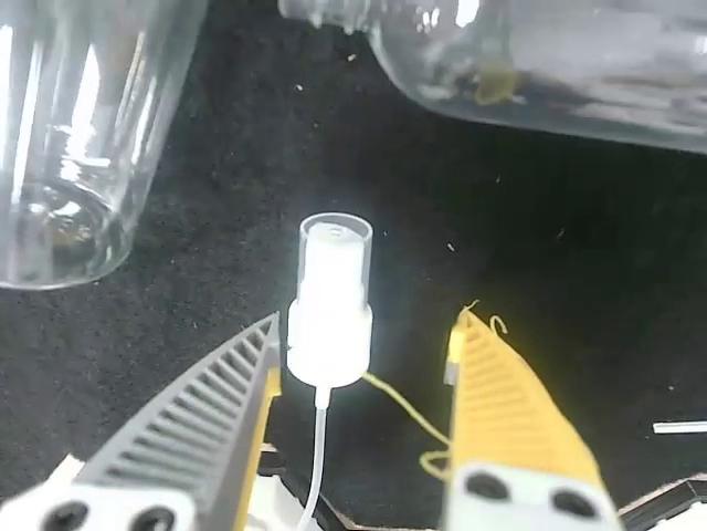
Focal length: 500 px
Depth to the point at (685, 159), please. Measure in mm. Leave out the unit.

125

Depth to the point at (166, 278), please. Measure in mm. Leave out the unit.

145

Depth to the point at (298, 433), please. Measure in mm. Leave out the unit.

179

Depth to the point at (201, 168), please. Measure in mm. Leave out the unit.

127

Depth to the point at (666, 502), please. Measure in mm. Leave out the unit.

195

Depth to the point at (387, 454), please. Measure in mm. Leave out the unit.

185

